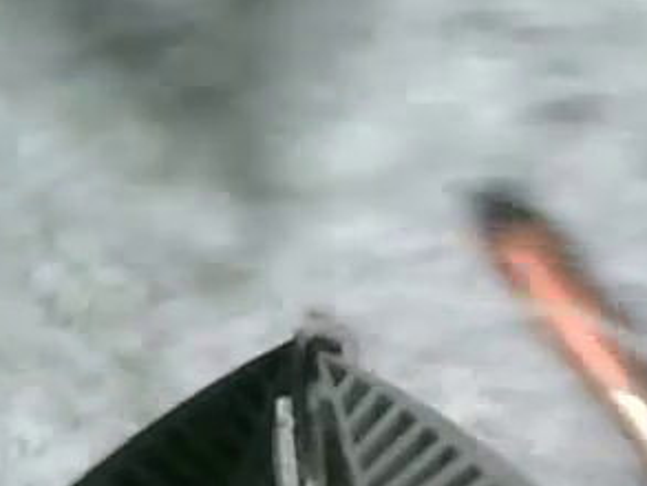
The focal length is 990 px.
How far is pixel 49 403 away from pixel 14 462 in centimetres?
1.7

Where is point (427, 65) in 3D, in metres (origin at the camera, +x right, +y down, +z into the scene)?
(0.013, -0.023, 0.126)

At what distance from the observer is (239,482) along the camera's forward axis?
10.7cm

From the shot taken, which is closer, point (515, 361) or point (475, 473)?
point (475, 473)

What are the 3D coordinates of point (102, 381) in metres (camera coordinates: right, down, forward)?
(-0.035, 0.022, 0.161)

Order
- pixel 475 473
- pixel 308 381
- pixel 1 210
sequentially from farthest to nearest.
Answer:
pixel 1 210 → pixel 308 381 → pixel 475 473

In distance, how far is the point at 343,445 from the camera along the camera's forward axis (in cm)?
11.0

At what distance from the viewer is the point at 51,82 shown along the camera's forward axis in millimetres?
134

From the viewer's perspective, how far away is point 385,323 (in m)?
0.15

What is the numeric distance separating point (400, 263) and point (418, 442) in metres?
0.04

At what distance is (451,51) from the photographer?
0.409ft

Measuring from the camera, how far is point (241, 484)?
10.7cm

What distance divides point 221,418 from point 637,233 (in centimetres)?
6.1

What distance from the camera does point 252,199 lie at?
0.14 meters

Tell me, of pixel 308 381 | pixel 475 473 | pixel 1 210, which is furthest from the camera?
pixel 1 210

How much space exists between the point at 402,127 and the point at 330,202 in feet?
0.05

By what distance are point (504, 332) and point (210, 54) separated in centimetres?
5.8

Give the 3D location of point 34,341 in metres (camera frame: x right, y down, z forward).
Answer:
(-0.046, 0.015, 0.158)

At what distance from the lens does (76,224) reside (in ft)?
0.48

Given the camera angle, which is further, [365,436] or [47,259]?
[47,259]

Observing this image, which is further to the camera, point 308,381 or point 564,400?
point 564,400

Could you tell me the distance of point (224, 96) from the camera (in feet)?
0.43
